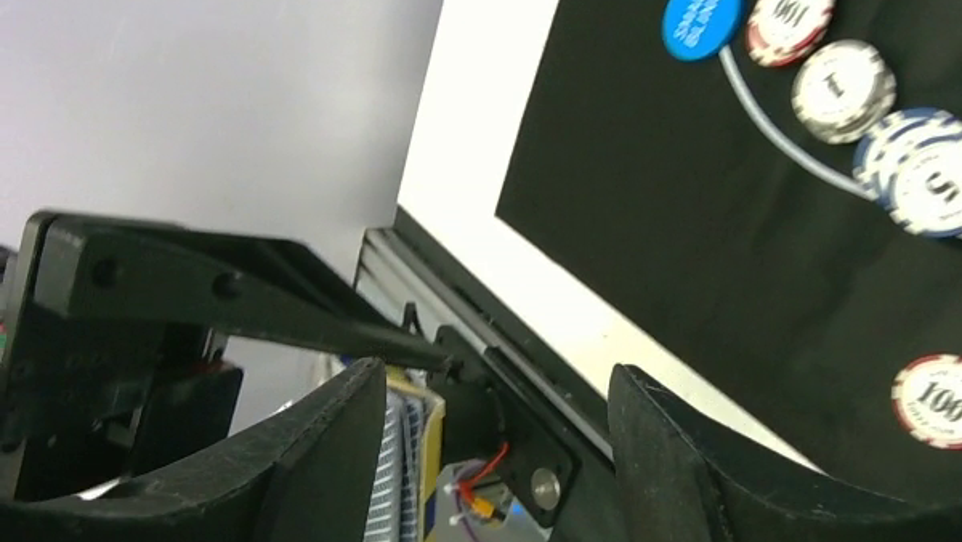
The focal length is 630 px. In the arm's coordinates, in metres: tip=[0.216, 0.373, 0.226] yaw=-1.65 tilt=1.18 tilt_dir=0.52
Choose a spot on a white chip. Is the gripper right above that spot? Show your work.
White chip: pixel (946, 400)
Going straight down, the gripper lands at: (902, 338)
Gap right in the picture ≈ 0.019 m
Gap up in the picture ≈ -0.025 m
Picture right, in the arm's axes = (cos(yaw), sin(yaw)) = (cos(-1.65), sin(-1.65)) = (-0.079, -0.997)
Picture up, in the arm's axes = (-sin(yaw), cos(yaw)) = (0.997, -0.079)
Move = gap right × picture right + gap up × picture up = 0.019 × (-0.079, -0.997) + (-0.025) × (0.997, -0.079) = (-0.026, -0.017) m
New position = tip + move = (0.216, 0.373) + (-0.026, -0.017) = (0.190, 0.356) m
Length of the move = √((-0.026)² + (-0.017)²) = 0.031 m
Lined up (within 0.02 m)? 0.031 ≥ 0.02, so no
